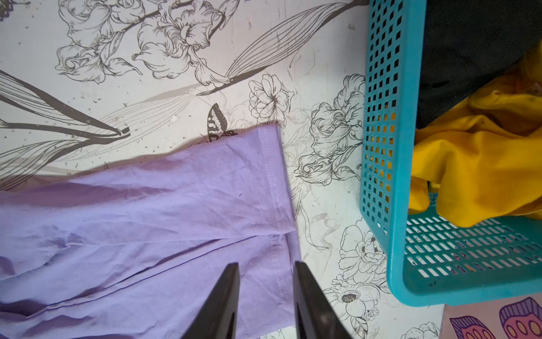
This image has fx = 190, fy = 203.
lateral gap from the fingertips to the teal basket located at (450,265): 188 mm right.
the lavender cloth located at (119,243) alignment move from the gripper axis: 184 mm left, then 97 mm down.
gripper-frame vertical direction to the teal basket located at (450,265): Down.
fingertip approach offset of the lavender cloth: 107 mm.
